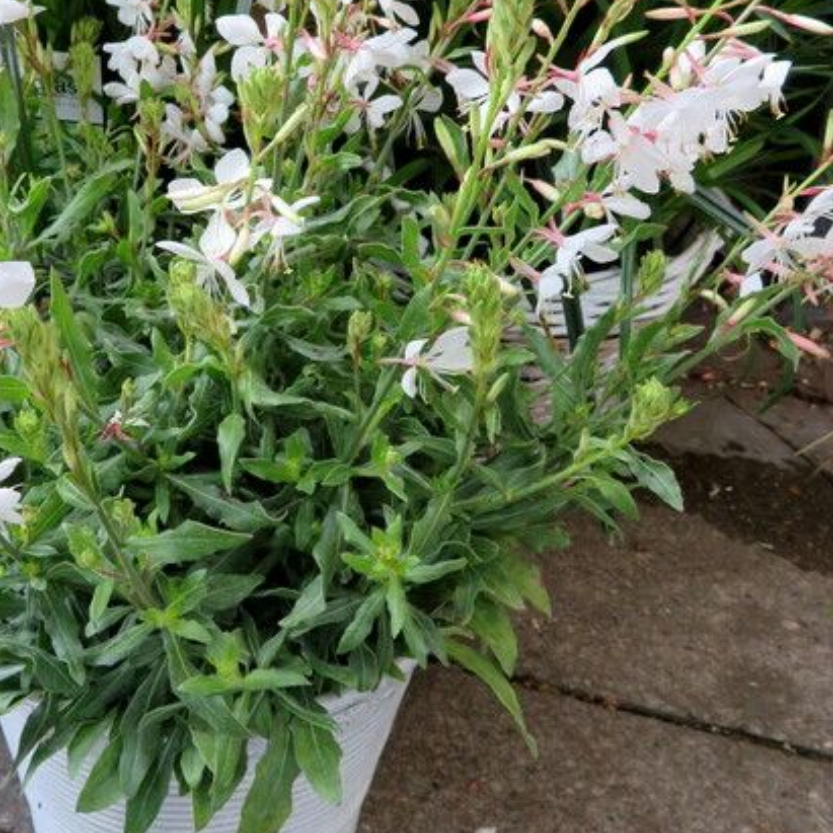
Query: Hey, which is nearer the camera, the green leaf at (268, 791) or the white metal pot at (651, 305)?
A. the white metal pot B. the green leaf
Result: B
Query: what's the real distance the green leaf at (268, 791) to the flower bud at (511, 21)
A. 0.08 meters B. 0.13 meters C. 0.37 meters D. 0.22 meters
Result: C
